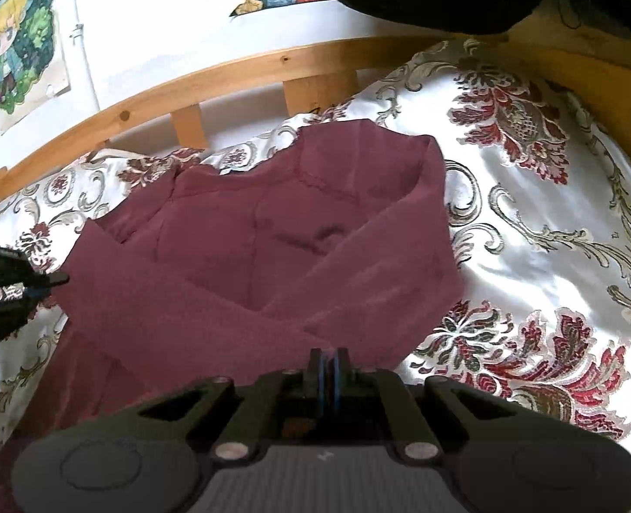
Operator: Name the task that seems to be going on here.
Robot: Folding a garment on a bed
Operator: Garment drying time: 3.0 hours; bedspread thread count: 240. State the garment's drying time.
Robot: 3.0 hours
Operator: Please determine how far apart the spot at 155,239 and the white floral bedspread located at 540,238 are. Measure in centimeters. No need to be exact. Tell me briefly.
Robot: Somewhere around 39 cm.
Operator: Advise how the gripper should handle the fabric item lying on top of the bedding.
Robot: Pinch an edge gently and avoid snagging the cloth.
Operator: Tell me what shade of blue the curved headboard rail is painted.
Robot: It isn't blue; it's light brown wood.
